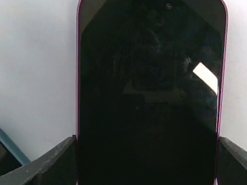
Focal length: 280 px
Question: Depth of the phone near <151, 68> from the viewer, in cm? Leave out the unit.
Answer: 13.5

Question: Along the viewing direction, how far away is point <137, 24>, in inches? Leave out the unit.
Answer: 5.3

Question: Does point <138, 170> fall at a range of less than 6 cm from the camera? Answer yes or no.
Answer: No

